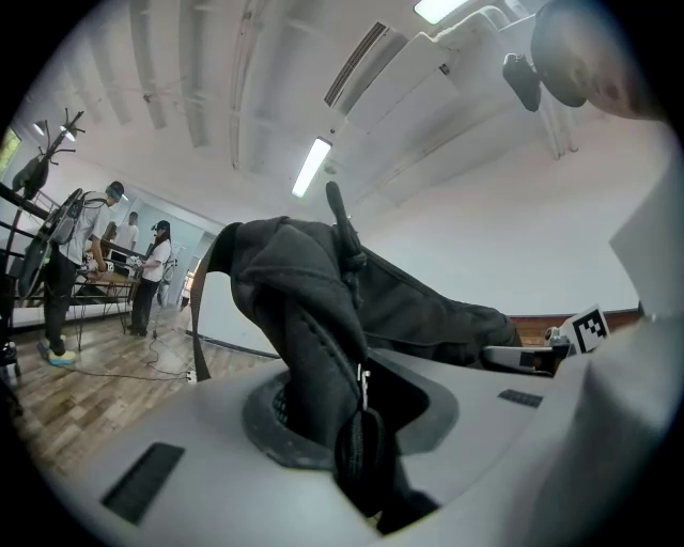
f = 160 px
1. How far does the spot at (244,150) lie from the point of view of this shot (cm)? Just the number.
214
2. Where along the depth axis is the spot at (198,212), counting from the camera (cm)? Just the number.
223
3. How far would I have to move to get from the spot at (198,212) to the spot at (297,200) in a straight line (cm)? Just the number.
192
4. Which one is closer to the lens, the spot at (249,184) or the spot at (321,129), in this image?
spot at (321,129)
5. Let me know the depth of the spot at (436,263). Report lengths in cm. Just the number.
151
